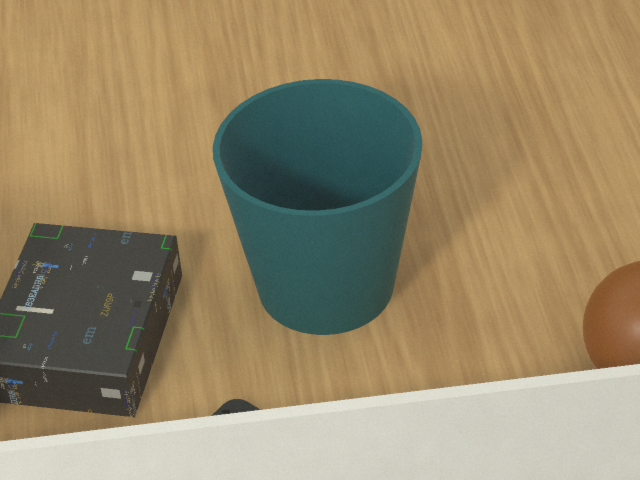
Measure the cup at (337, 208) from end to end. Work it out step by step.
Physical span ~ 11.0 cm
Endpoints: (295, 81), (374, 318)
Apparent span = sqrt((374 - 295)**2 + (318 - 81)**2) = 250 px
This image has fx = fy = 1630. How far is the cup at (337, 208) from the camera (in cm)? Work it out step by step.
Distance from the camera = focal length * physical span / apparent span = 1630 * 11.0 / 250 = 71.7 cm
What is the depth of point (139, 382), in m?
0.692
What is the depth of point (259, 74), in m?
0.858
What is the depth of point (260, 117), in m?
0.714
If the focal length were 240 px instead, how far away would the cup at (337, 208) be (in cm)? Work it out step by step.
Distance from the camera = focal length * physical span / apparent span = 240 * 11.0 / 250 = 10.6 cm
